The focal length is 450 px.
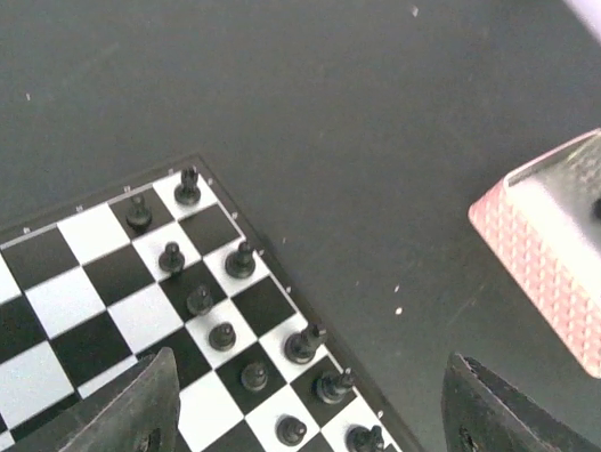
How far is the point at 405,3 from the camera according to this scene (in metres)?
0.533

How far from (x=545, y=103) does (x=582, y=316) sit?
286mm

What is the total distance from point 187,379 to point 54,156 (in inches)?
7.21

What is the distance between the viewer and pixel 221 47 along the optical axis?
41.0 centimetres

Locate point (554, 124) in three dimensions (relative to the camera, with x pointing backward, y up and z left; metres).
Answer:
(-0.495, 0.114, -0.286)

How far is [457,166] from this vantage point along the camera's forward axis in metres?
0.417

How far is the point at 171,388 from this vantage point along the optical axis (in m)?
0.093

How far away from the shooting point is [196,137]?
1.159 ft

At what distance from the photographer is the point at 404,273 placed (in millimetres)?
343

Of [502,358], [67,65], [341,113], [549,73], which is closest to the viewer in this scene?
[502,358]

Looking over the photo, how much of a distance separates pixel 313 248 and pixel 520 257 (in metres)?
0.172

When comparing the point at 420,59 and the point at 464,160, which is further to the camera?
the point at 420,59

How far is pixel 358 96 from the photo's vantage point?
0.428 m

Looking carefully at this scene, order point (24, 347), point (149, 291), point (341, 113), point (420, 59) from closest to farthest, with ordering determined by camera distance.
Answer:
point (24, 347), point (149, 291), point (341, 113), point (420, 59)

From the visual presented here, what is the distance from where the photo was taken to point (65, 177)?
307mm

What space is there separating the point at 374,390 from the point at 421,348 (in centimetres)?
5.9

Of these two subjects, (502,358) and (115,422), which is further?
(502,358)

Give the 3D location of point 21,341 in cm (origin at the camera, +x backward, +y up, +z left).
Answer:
(-23.7, -6.1, 14.8)

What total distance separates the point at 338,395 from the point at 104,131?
0.815 ft

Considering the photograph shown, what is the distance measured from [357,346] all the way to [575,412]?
0.174 m

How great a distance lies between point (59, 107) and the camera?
334 mm

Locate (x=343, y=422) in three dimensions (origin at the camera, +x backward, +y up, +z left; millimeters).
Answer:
(-260, -115, -25)
